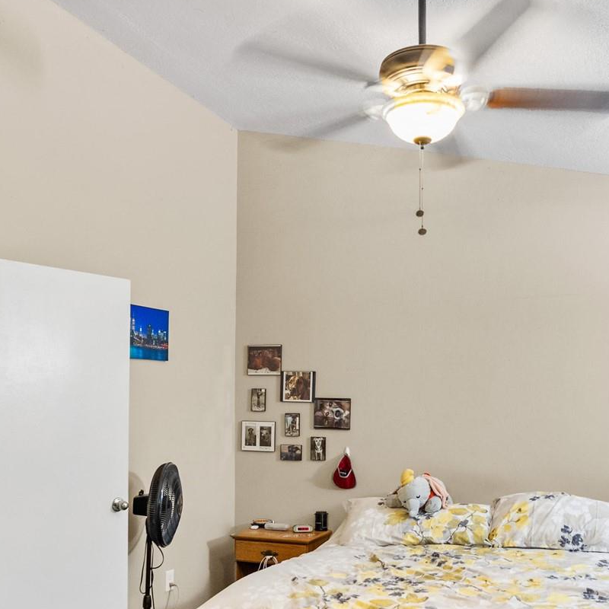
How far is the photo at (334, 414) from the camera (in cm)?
466.0
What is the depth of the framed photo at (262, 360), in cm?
485.4
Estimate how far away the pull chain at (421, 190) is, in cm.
229.0
